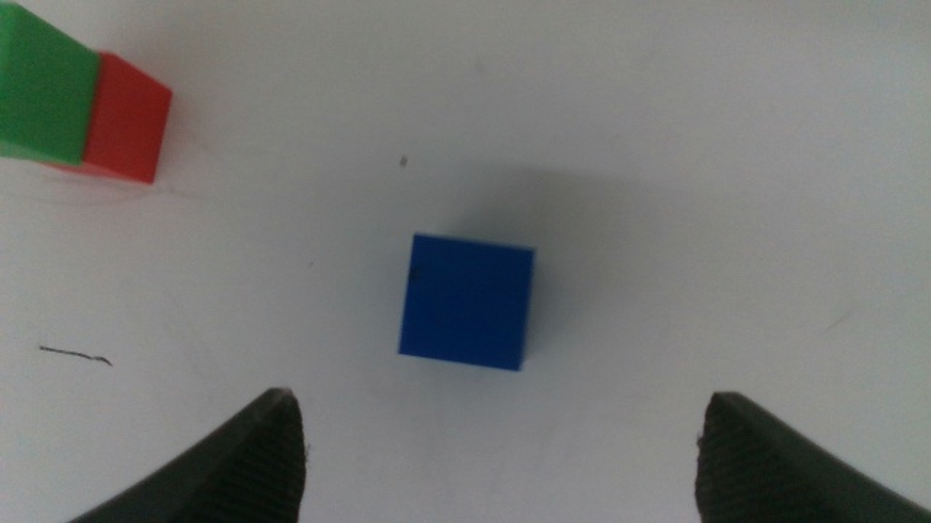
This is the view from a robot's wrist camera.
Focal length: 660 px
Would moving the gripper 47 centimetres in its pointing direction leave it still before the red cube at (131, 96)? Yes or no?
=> No.
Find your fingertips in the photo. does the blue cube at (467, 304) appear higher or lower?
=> The blue cube at (467, 304) is higher in the photo.
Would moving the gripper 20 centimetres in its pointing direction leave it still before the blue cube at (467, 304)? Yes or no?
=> No.
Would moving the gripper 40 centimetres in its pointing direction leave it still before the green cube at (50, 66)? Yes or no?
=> No.
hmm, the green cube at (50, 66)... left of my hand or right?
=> The answer is left.
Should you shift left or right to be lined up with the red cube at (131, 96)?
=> Left for the red cube at (131, 96).
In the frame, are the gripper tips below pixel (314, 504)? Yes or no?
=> No.
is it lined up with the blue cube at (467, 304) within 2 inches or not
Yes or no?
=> Yes.
